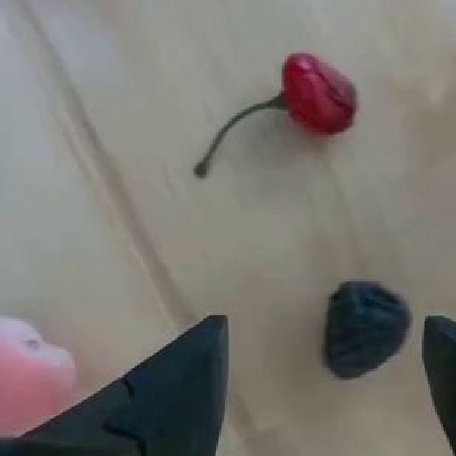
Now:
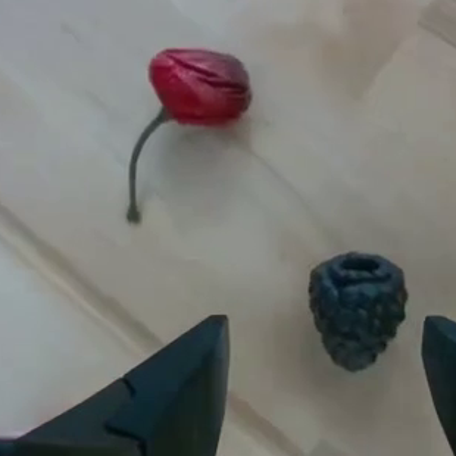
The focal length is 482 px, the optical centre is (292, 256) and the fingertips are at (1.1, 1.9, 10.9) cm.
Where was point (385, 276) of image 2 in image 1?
[401, 311]
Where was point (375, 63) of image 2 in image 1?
[455, 145]
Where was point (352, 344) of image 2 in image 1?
[353, 356]
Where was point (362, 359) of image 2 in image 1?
[355, 371]
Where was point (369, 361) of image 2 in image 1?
[357, 374]
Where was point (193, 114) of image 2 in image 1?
[306, 116]
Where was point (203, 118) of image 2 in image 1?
[311, 123]
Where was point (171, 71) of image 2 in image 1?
[306, 73]
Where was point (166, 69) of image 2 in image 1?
[303, 70]
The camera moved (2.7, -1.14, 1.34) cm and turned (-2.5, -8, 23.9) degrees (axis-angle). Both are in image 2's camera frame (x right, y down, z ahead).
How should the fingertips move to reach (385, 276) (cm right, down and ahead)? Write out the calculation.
In image 1: (401, 311)
Lens distortion: small
Corrected for the turn = (401, 311) rotated by (2.5, 8, -23.9) degrees = (482, 227)
Disparity in x = 482 - 385 = 97 px
Pixels from centre = 482 - 292 = 190 px
Depth = (focal length * move right - pixels from centre * move ahead) / disparity = (482 * 2.7 - 190 * 1.34) / 97 = (1301.4 - 254.6) / 97 = 1046.8 / 97 = 10.8 cm
Right of the camera = (x - centre x) * depth / focal length = (385 - 292) * 10.8 / 482 = 2.1 cm
Down from the camera = (y - centre y) * depth / focal length = (276 - 256) * 10.8 / 482 = 0.4 cm
Offset = (right, down, depth) - fingertips = (2.1, 0.4, 10.8) - (1.1, 1.9, 10.9) = (1.0, -1.5, -0.1) cm
Between the fingers? maybe
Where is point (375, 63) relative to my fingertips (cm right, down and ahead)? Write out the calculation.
In image 1: (455, 145)
Lens distortion: small
Corrected for the turn = (455, 145) rotated by (2.5, 8, -23.9) degrees = (466, 42)
Disparity in x = 466 - 375 = 91 px
Pixels from centre = 466 - 292 = 174 px
Depth = (focal length * move right - pixels from centre * move ahead) / disparity = (482 * 2.7 - 174 * 1.34) / 91 = (1301.4 - 233.16) / 91 = 1068.24 / 91 = 11.7 cm
Right of the camera = (x - centre x) * depth / focal length = (375 - 292) * 11.7 / 482 = 2.0 cm
Down from the camera = (y - centre y) * depth / focal length = (63 - 256) * 11.7 / 482 = -4.7 cm
Offset = (right, down, depth) - fingertips = (2.0, -4.7, 11.7) - (1.1, 1.9, 10.9) = (0.9, -6.6, 0.8) cm
Between the fingers? no
